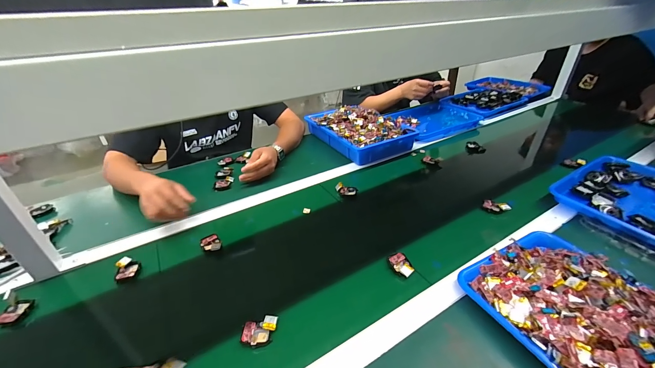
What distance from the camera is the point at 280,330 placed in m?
0.432

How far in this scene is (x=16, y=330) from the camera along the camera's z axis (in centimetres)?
45.8

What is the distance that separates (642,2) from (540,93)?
104.8 centimetres

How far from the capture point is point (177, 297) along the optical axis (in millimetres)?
542

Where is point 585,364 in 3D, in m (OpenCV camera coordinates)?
(0.315, 0.220, 0.345)

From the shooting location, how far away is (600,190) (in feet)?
2.117

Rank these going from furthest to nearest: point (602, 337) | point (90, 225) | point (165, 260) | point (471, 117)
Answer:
point (471, 117) → point (90, 225) → point (165, 260) → point (602, 337)

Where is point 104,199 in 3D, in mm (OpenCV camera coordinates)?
(-609, 43, 770)

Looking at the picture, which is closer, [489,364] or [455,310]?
[489,364]

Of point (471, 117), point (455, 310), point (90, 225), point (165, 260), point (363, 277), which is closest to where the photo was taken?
point (455, 310)

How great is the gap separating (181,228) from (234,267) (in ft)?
0.497

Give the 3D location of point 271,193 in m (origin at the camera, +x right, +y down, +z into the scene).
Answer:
(-0.151, 0.024, 0.756)

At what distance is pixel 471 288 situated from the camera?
454 mm

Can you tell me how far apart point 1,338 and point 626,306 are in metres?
0.920

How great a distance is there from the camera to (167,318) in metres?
0.527

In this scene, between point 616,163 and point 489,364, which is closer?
point 489,364

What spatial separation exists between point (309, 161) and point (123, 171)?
48.3 centimetres

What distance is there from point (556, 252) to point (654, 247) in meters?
0.211

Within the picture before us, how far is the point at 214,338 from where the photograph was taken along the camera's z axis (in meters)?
0.553

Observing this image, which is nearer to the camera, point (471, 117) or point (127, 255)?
point (127, 255)

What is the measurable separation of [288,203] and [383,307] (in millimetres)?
345

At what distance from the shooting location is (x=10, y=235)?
1.545 feet

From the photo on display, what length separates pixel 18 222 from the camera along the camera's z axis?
1.560 ft
